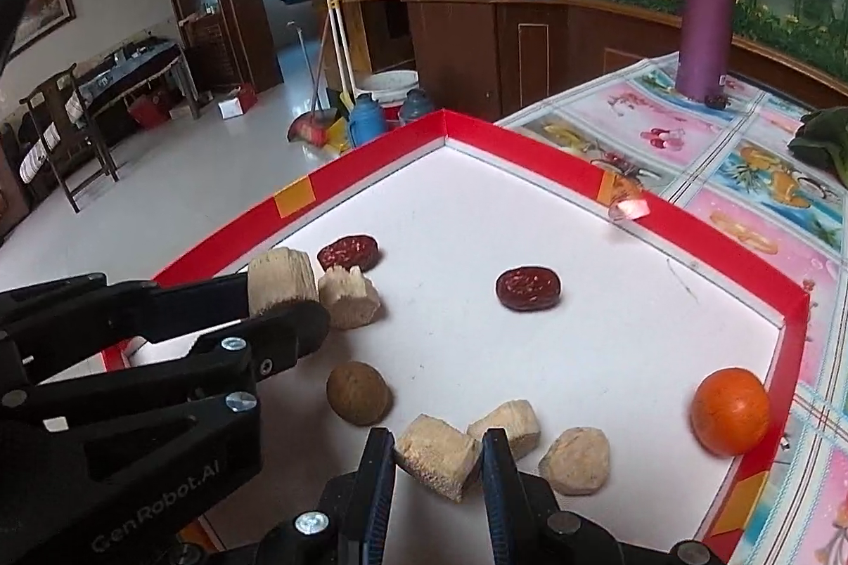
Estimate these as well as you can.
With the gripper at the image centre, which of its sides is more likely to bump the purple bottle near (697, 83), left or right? right
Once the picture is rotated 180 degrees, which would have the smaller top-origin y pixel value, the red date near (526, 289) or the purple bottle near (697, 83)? the red date
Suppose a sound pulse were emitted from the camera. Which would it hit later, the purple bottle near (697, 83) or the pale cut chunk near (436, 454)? the purple bottle
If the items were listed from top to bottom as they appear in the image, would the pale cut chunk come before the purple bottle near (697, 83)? no
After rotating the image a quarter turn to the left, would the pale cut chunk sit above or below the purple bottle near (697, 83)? below
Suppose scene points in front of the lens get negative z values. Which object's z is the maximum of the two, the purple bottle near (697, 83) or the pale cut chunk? the pale cut chunk
